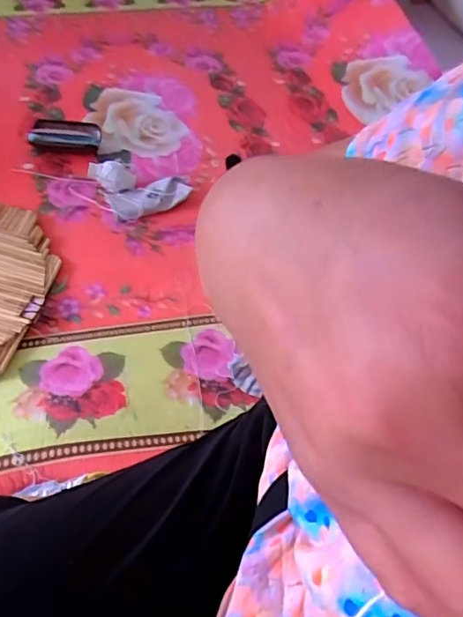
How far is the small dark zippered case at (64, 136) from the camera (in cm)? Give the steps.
Opposite edges: (28, 133), (102, 136)
Physical size: about 15.5 cm
Size in pixels = sqrt((102 - 28)^2 + (136 - 133)^2) = 74 px
Focal length: about 540 px
Depth = focal length * physical size / size in pixels = 540 * 15.5 / 74 = 113.1 cm
